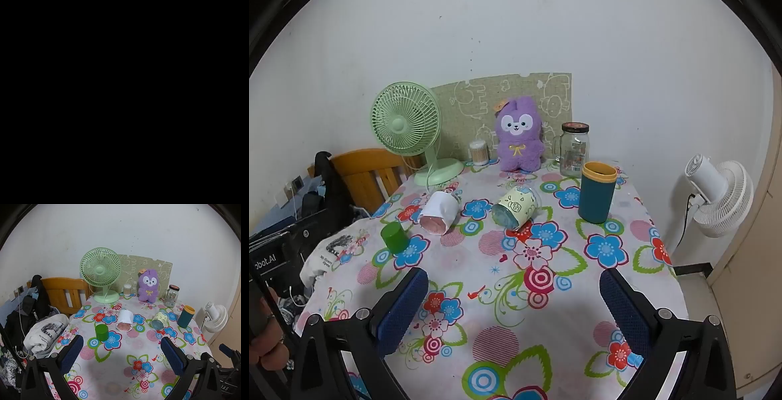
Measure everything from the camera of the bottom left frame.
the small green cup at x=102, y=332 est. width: 4.8 cm
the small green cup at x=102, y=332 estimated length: 6.9 cm
